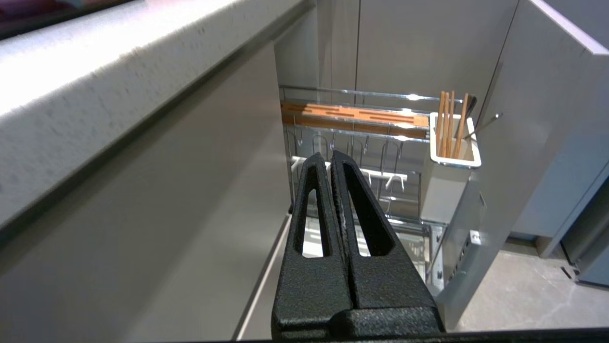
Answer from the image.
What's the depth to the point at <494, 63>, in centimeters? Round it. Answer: 69 centimetres.
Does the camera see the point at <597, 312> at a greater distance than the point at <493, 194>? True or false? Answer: True.
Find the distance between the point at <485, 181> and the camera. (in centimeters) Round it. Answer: 64 centimetres.
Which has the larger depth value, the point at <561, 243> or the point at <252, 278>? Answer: The point at <561, 243>.
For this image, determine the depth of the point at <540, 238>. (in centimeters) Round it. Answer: 100 centimetres.
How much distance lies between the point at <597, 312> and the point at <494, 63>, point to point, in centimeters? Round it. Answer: 77 centimetres.
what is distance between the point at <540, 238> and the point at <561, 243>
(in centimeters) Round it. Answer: 8 centimetres.
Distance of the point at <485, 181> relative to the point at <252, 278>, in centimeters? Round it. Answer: 50 centimetres.
